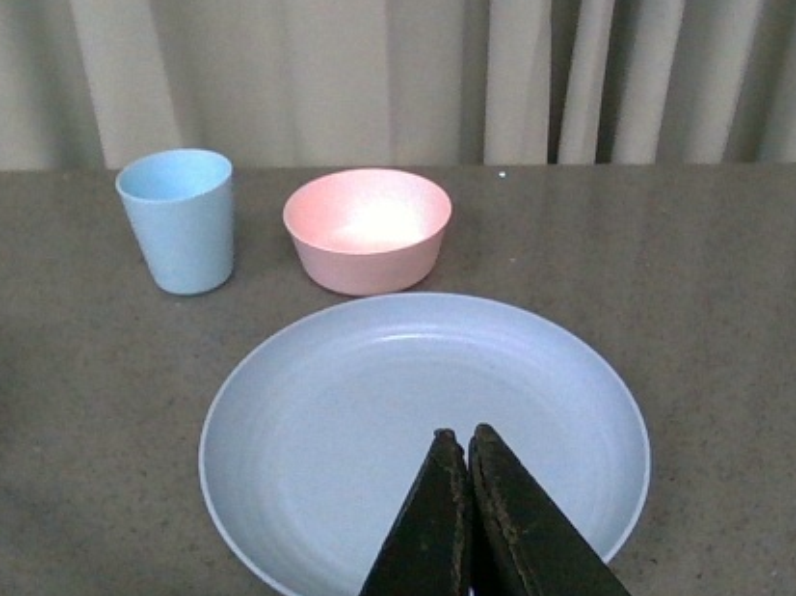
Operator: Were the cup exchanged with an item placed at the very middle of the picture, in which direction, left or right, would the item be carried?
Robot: left
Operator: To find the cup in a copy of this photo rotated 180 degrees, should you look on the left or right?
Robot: right
